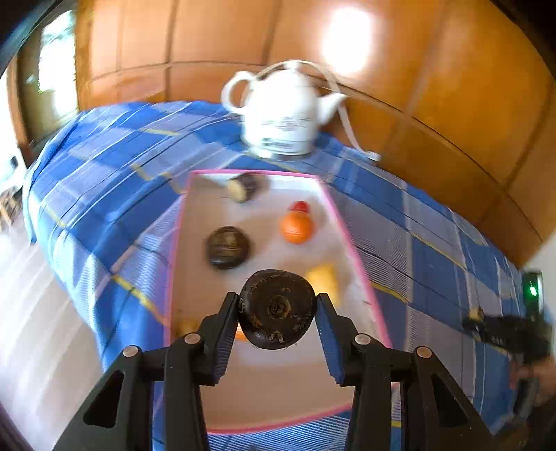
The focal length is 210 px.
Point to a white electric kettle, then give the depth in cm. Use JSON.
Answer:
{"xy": [285, 115], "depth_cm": 32.2}

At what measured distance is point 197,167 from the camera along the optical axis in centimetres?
32.0

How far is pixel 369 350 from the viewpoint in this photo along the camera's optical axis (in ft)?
0.223

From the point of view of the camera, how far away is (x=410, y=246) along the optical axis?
311 millimetres

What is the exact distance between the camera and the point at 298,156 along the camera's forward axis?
1.346 feet

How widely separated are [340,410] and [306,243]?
18.9 cm

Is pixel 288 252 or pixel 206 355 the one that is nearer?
pixel 206 355

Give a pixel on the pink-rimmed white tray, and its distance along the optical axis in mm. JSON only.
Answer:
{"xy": [264, 382], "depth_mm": 152}

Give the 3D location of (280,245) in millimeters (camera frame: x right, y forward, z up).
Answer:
(5, 250, -4)

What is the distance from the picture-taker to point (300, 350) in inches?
6.92

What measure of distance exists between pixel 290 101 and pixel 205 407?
1.402 feet

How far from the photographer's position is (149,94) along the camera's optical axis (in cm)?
58.3

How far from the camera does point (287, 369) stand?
163 millimetres

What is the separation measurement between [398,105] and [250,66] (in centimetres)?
40.1

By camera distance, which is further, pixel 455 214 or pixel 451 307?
pixel 455 214

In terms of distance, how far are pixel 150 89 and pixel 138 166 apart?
23.66 inches

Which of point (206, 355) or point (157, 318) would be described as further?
point (157, 318)

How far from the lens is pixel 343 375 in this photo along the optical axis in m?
0.062

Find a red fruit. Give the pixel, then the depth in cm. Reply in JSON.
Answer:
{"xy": [300, 206], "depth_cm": 26.9}

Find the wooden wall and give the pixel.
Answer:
(434, 69)

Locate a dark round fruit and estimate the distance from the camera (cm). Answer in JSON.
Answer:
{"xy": [277, 309], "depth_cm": 10.2}

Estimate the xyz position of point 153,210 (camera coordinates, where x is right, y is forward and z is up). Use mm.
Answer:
(-161, 244, 42)
